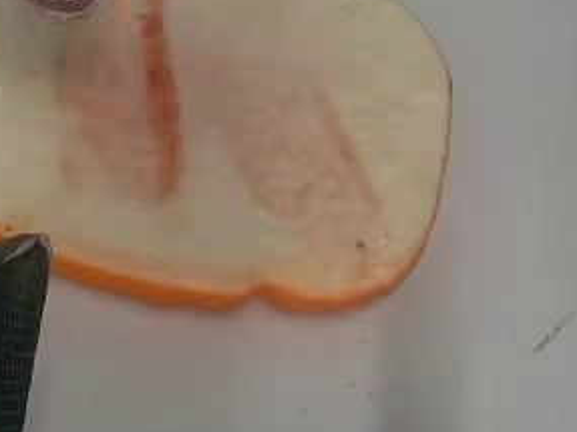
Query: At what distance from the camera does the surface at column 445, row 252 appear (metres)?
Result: 0.191 metres.
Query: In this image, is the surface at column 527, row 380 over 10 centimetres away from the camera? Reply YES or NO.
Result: YES.
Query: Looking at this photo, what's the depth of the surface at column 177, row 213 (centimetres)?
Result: 18.1 centimetres.
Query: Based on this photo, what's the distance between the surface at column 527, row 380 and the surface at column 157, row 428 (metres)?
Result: 0.080 metres.
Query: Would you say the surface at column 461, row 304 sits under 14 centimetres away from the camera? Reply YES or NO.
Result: NO.
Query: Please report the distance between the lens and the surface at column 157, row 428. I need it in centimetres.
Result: 16.5 centimetres.
